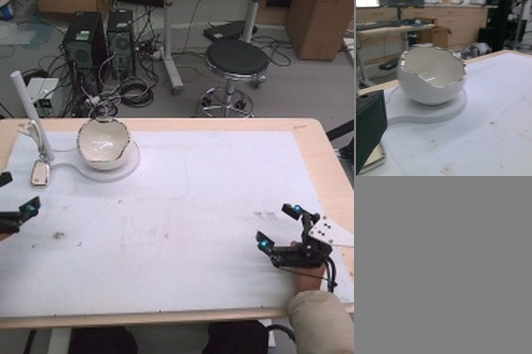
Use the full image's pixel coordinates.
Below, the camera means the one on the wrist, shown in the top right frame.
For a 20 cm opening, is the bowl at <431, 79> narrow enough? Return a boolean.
true
